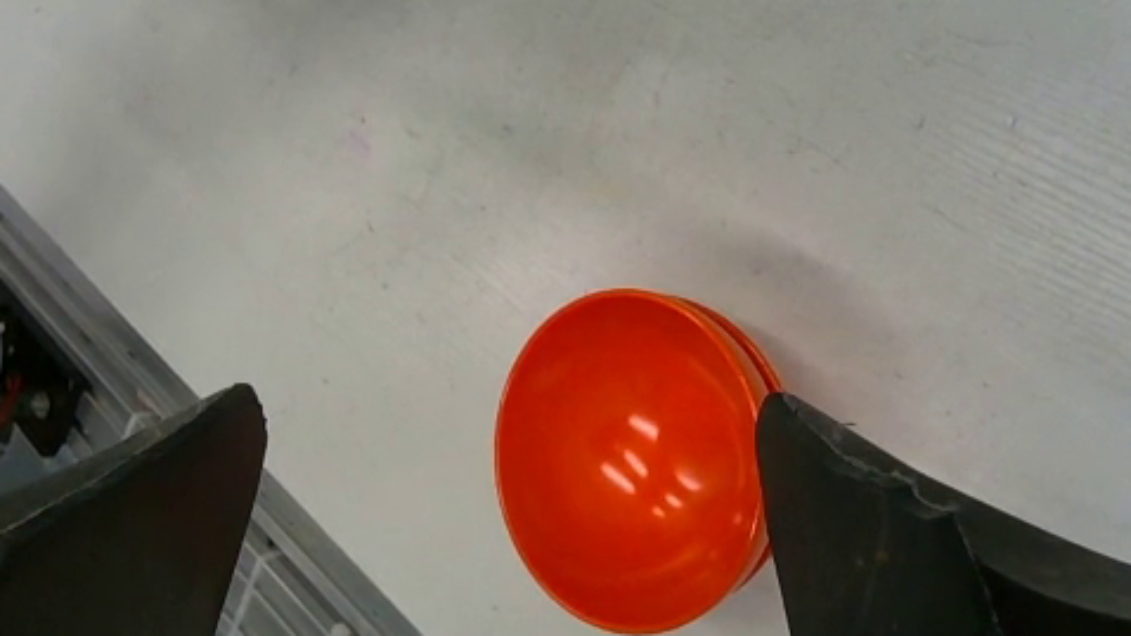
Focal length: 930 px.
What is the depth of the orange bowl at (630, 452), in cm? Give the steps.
Physical size ≈ 11.1 cm
Edges: (624, 635), (644, 292)
Size in pixels = √((644 − 624)² + (635 − 292)²) = 344 px
Depth = focal length × physical size / size in pixels = 930 × 11.1 / 344 = 30.0 cm
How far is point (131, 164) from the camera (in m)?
0.61
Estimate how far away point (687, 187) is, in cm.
38.3
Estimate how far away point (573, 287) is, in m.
0.41
